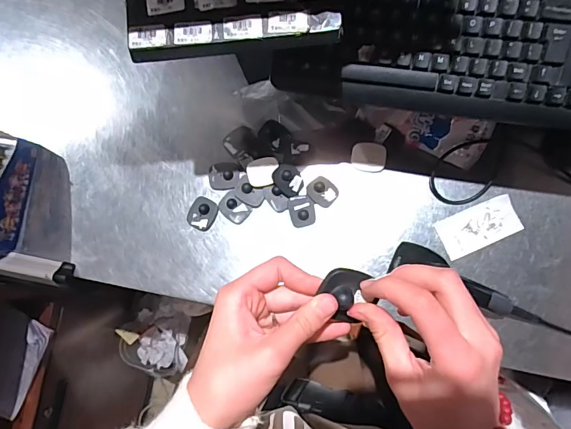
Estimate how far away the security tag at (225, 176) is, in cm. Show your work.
Opposite edges: (208, 176), (240, 176)
Actual span: about 4.7 cm
Span in the image = 240 - 208 = 32 px
Focal length: about 410 px
Depth = focal length * actual span / span in the image = 410 * 4.7 / 32 = 60.2 cm
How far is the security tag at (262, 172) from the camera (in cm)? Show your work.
Opposite edges: (246, 167), (278, 167)
Actual span: about 4.6 cm
Span in the image = 278 - 246 = 32 px
Depth = focal length * actual span / span in the image = 410 * 4.6 / 32 = 58.9 cm
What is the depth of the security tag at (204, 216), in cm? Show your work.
Opposite edges: (210, 199), (194, 228)
Actual span: about 4.9 cm
Span in the image = sqrt((210 - 194)^2 + (228 - 199)^2) = 33 px
Depth = focal length * actual span / span in the image = 410 * 4.9 / 33 = 60.9 cm
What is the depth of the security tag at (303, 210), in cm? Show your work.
Opposite edges: (301, 196), (301, 227)
Actual span: about 4.5 cm
Span in the image = 227 - 196 = 31 px
Depth = focal length * actual span / span in the image = 410 * 4.5 / 31 = 59.5 cm
